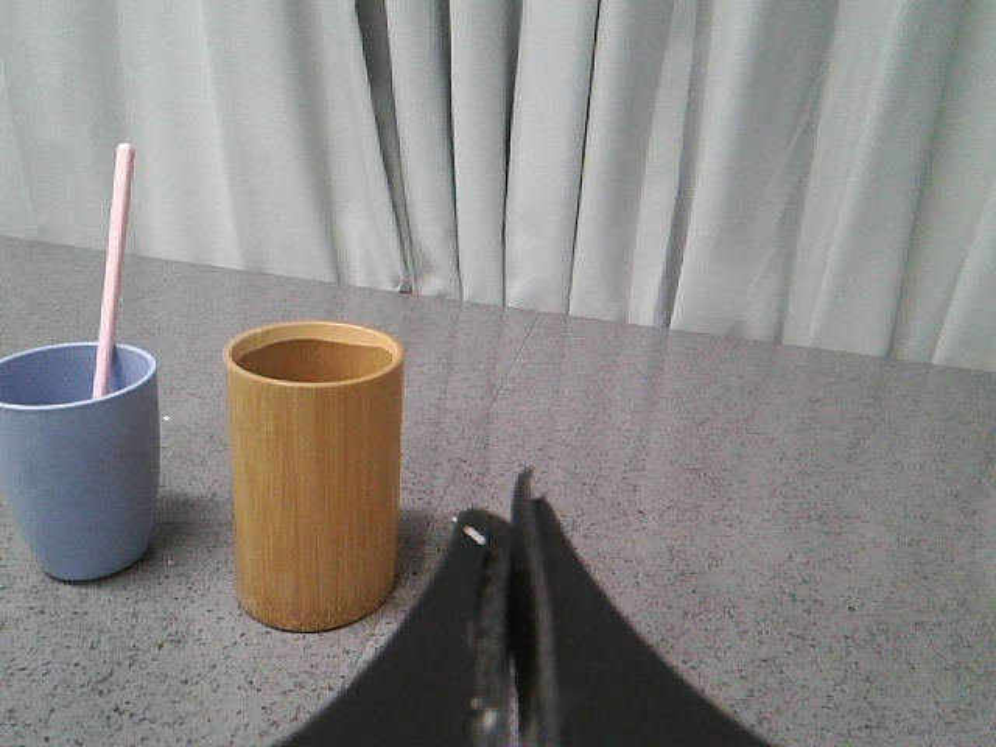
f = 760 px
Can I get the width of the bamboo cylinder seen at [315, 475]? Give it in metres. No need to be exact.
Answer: 0.08 m or so.
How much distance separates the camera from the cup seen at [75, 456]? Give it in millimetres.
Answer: 355 mm.
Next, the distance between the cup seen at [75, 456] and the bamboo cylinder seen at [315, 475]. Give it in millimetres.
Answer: 115 mm or so.
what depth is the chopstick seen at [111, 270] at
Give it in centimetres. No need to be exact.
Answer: It's roughly 38 cm from the lens.
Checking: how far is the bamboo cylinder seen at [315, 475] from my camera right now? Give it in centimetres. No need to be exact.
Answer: That's 34 cm.
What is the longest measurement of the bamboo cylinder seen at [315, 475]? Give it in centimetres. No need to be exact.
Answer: I'd guess 15 cm.
